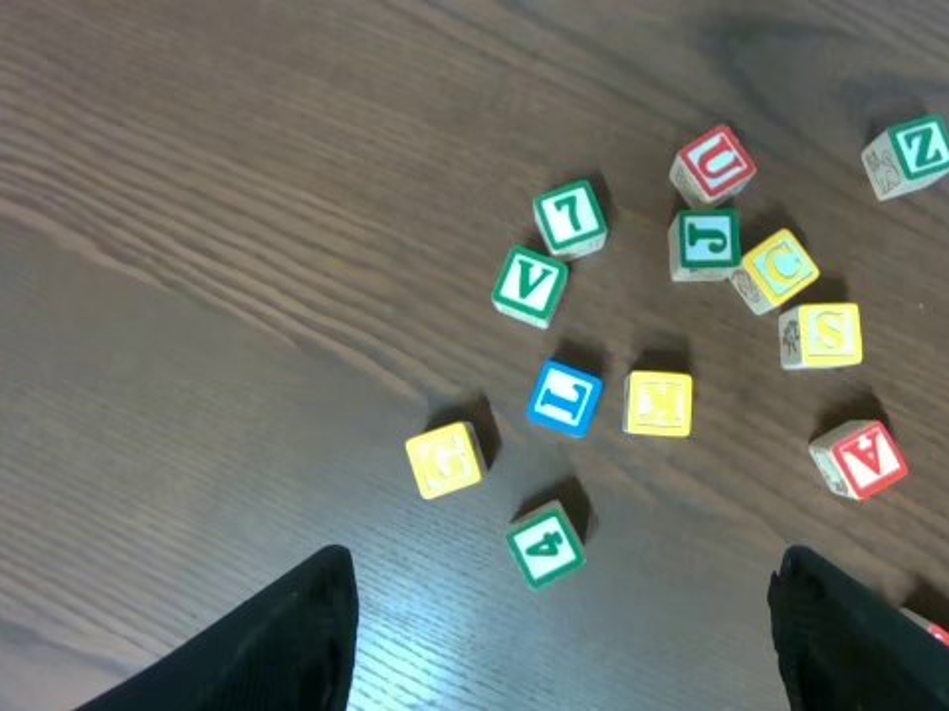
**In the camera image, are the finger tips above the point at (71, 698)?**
yes

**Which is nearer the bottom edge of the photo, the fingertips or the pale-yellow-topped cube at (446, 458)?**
the fingertips

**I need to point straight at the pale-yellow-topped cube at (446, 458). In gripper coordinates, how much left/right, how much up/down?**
left: 2.1 inches; down: 4.3 inches

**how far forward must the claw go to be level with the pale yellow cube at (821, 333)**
8.6 inches

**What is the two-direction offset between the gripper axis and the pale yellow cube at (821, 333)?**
right: 5.1 inches; down: 2.2 inches

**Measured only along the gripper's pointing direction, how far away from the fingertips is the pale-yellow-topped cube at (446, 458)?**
7.3 inches

